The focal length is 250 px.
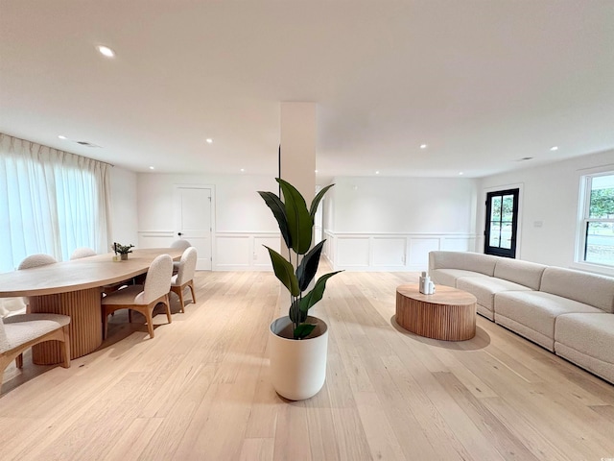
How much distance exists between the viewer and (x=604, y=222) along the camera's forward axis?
3617 mm

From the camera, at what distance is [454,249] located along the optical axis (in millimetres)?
6207

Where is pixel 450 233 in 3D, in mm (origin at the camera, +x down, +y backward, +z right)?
(84, -6176, 3603)

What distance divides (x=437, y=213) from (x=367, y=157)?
3.16 meters

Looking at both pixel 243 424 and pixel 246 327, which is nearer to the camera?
pixel 243 424

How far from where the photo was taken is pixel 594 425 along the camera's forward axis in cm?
153

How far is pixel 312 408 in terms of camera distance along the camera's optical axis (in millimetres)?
1664

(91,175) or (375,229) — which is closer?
(91,175)

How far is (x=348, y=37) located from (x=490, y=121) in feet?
6.68

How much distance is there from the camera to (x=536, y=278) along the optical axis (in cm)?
318

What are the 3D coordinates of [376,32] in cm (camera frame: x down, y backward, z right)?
(-109, -136, 38)

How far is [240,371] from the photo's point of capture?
207 centimetres

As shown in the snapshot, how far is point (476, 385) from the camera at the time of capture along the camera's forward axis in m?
1.91

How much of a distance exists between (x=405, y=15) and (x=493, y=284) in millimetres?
3461

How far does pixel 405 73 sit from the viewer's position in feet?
5.68

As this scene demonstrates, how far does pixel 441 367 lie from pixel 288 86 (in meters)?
2.67

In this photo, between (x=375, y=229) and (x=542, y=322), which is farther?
(x=375, y=229)

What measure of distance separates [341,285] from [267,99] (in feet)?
11.8

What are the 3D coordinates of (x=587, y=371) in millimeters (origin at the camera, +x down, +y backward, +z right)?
(1194, -2088, 2383)

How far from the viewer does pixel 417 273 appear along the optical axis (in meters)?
5.95

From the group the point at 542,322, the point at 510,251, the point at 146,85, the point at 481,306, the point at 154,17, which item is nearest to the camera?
the point at 154,17

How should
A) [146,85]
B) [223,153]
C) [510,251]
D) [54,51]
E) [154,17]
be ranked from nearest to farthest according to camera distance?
[154,17]
[54,51]
[146,85]
[223,153]
[510,251]

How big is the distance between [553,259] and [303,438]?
5.26m
